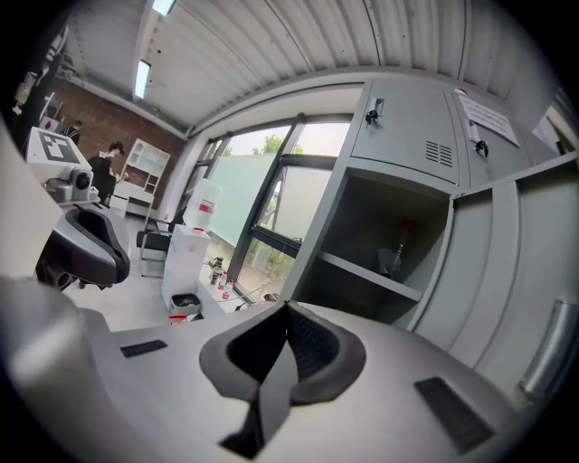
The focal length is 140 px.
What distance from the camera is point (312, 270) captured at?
34.2 cm

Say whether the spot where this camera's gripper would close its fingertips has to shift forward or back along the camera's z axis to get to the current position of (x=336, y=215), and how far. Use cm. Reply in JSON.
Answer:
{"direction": "forward", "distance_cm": 27.2}

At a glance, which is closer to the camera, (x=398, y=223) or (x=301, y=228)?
(x=398, y=223)

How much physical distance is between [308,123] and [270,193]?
3.298 ft

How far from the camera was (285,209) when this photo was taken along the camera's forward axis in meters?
1.347

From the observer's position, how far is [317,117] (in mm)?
1307

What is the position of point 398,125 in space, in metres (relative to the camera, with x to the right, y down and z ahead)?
(0.283, -0.277, 0.238)

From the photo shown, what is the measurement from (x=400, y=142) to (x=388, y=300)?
49.9 centimetres

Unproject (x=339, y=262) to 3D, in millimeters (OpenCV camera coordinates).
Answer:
(121, 72, 308)

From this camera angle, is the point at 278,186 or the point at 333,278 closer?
the point at 333,278

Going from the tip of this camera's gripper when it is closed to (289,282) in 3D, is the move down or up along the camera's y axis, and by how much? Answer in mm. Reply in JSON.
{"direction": "down", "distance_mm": 62}

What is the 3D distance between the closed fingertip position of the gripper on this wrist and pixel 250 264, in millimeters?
1428

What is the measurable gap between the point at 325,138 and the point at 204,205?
1.371 meters

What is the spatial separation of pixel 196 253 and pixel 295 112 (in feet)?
6.414

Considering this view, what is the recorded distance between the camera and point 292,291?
0.970 feet

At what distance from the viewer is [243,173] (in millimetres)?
1707

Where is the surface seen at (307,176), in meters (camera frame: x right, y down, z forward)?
(0.183, -0.552, 1.282)

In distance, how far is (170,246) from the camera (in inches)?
41.87

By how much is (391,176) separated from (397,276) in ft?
1.202

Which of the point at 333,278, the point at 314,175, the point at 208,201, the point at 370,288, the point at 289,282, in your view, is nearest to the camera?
the point at 289,282

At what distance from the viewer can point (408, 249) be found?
0.397 m

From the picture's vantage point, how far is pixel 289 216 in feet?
4.307

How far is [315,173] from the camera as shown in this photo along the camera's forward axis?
1246 mm

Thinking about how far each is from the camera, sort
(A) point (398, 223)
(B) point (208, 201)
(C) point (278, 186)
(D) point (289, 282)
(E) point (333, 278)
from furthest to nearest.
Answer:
(C) point (278, 186) → (B) point (208, 201) → (E) point (333, 278) → (A) point (398, 223) → (D) point (289, 282)

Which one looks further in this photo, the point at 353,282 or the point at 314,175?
the point at 314,175

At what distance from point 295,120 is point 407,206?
1679mm

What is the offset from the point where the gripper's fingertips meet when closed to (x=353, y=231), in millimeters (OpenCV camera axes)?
(297, -60, 470)
